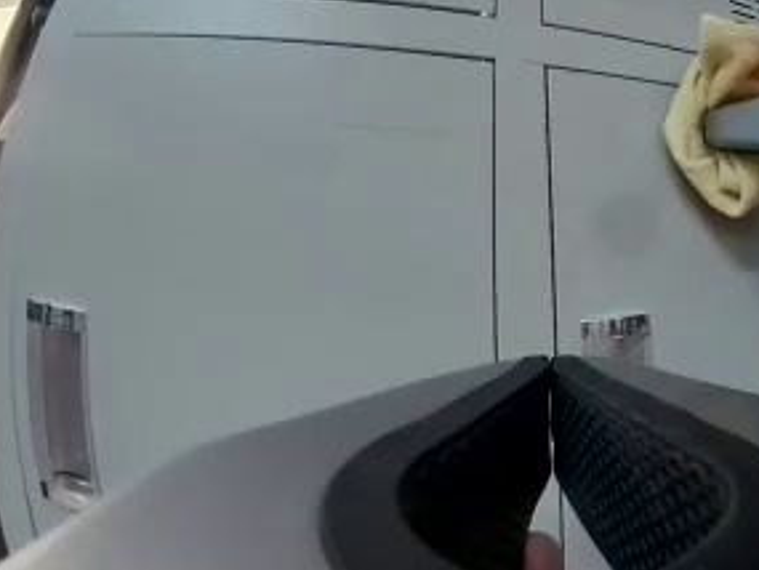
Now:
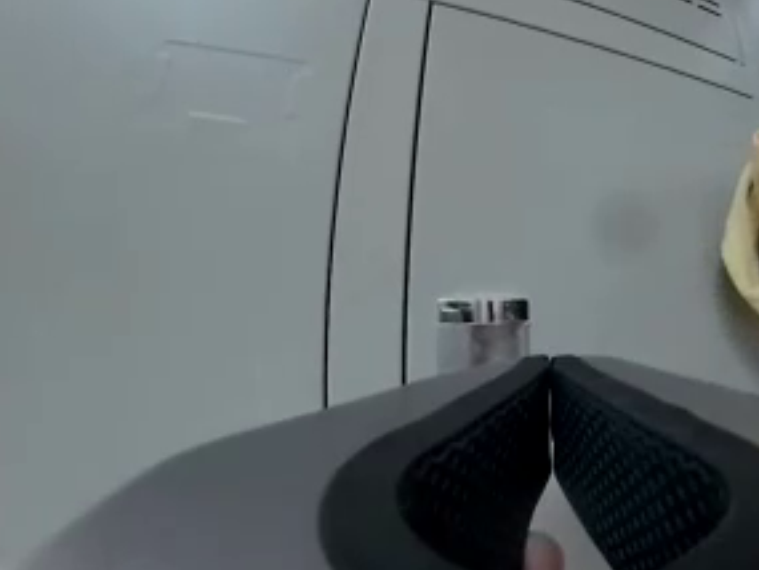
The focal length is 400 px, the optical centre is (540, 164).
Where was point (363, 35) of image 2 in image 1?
[494, 104]
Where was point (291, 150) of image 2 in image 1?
[454, 210]
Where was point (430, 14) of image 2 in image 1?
[546, 78]
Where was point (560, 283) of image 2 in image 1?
[674, 299]
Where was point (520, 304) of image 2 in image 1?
[640, 320]
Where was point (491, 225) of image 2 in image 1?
[617, 255]
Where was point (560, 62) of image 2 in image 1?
[657, 107]
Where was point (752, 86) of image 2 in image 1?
out of view
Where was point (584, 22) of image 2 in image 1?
[671, 66]
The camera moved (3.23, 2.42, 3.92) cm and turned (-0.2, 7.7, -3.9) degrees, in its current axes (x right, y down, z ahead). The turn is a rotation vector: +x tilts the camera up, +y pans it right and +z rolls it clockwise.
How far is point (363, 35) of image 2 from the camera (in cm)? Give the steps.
In image 1: (494, 104)
Lens distortion: too large to triangulate
Depth by eye ≈ 17.6 cm
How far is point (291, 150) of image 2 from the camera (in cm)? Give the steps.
In image 1: (454, 210)
Lens distortion: too large to triangulate
Depth by eye ≈ 15.0 cm
